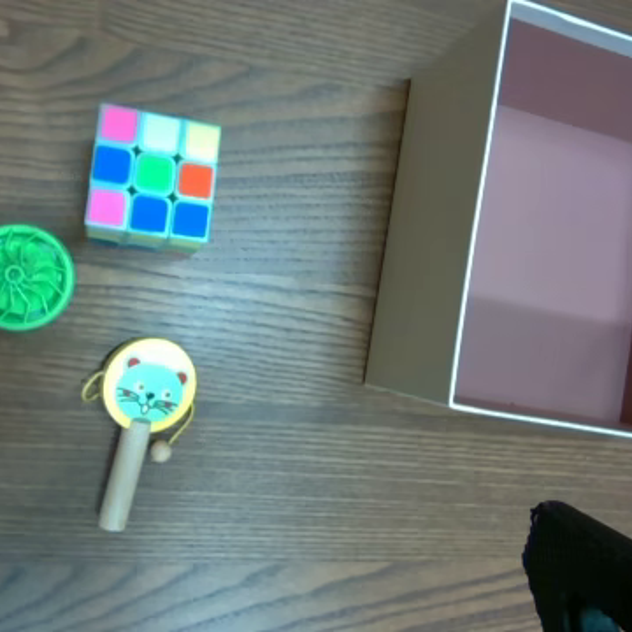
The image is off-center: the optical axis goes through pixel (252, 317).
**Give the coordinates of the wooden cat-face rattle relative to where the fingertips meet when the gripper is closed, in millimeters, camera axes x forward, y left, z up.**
(200, 52, 0)

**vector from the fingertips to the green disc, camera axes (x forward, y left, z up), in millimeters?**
(180, 113, 60)

